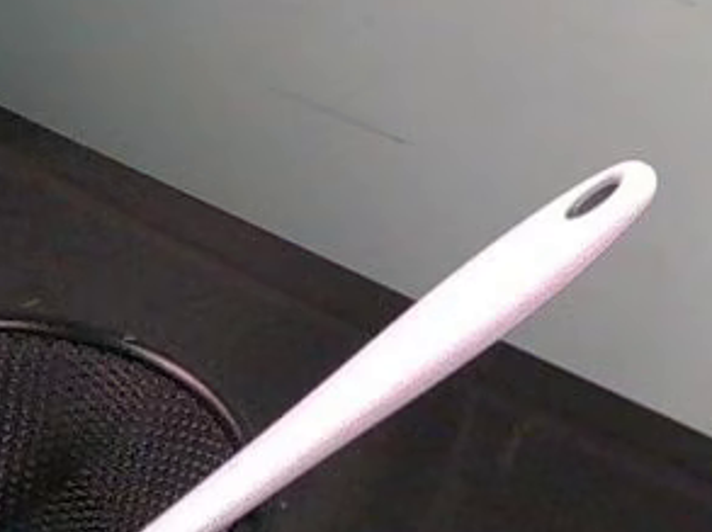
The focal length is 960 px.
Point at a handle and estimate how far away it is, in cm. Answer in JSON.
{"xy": [530, 266], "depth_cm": 15.8}
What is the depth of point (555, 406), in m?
0.410
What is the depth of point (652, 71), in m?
0.677
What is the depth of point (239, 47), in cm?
77.3
